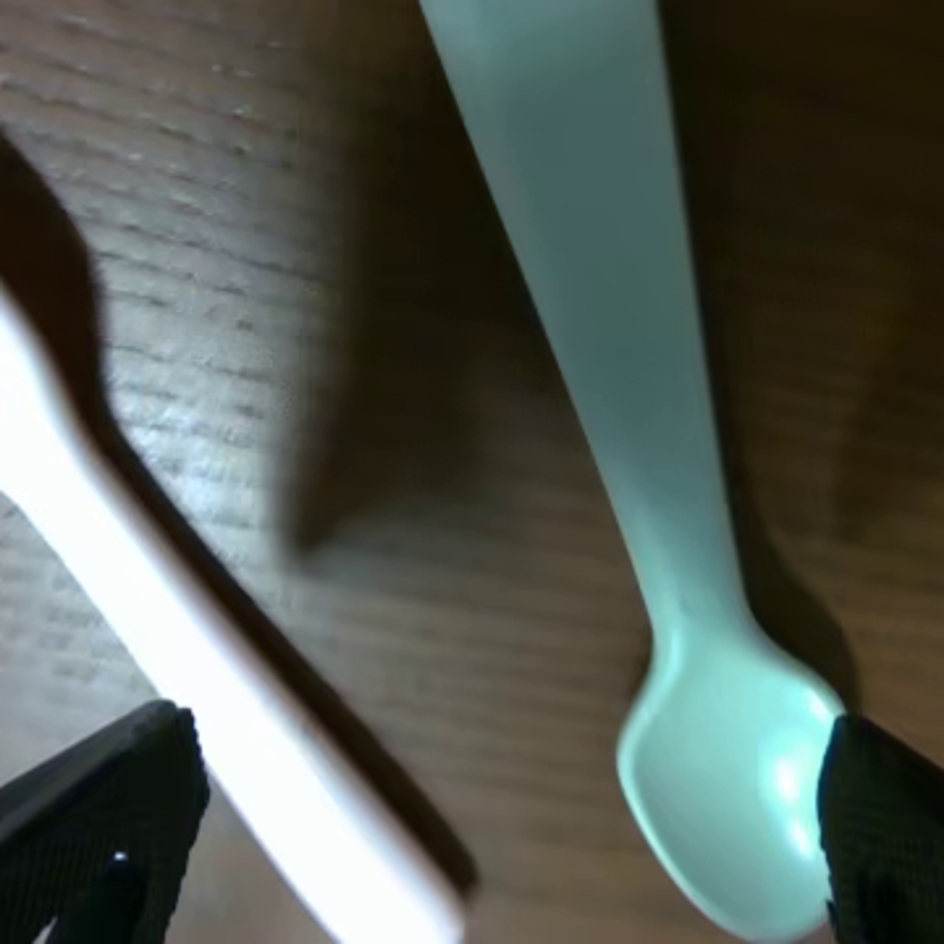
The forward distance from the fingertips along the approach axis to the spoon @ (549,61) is 2.0 cm.
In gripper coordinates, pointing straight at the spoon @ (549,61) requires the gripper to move up.
